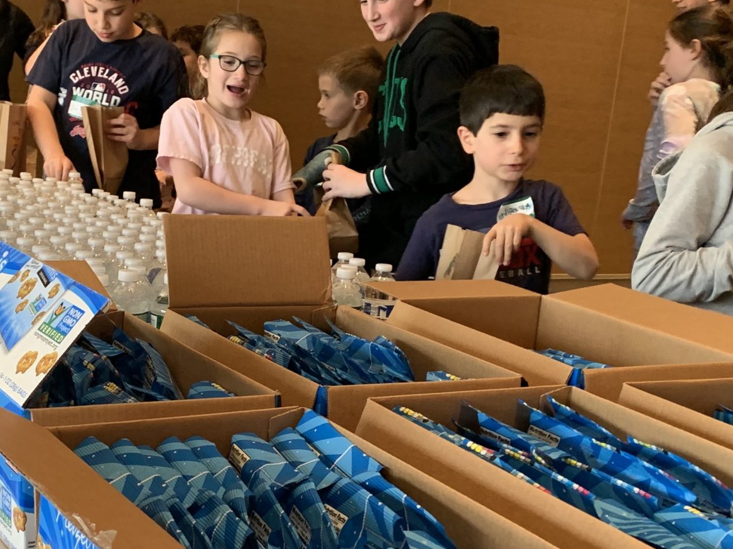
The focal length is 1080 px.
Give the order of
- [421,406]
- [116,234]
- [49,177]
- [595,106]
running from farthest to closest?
1. [595,106]
2. [49,177]
3. [116,234]
4. [421,406]

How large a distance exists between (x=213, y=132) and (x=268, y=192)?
21cm

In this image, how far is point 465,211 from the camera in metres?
2.25

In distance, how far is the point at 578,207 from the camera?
669cm

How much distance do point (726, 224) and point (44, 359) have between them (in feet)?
4.29

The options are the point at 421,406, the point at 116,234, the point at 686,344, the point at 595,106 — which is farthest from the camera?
the point at 595,106

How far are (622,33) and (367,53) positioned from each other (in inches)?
140

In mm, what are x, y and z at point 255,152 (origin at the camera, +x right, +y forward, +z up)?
(-270, 2628, 291)

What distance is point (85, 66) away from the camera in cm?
304

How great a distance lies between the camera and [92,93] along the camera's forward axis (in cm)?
303

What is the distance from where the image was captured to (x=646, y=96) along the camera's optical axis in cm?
682

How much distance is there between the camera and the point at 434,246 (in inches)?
88.5

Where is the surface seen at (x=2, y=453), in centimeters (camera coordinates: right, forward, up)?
(-28, 80, -14)

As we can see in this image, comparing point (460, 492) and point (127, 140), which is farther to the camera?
point (127, 140)

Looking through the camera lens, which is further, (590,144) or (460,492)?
(590,144)

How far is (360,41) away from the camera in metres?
5.65

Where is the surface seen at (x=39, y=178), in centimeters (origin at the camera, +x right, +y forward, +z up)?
(-82, 266, 24)

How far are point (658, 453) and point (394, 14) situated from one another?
1806 mm

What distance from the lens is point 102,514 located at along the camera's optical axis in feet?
2.24

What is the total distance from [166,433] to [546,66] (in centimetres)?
565

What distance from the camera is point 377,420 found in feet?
3.42

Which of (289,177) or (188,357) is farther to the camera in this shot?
(289,177)

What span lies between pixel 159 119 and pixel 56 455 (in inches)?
97.8
